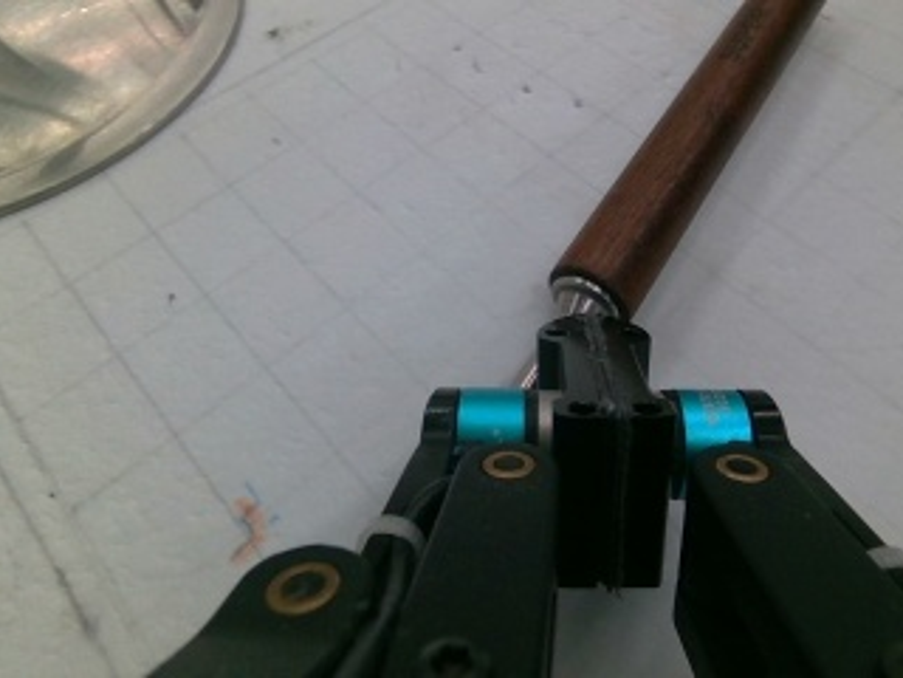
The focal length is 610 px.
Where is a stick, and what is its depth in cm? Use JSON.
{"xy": [687, 151], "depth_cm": 11.6}
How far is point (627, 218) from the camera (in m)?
0.104
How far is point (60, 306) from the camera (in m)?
0.121
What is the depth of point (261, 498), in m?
0.100
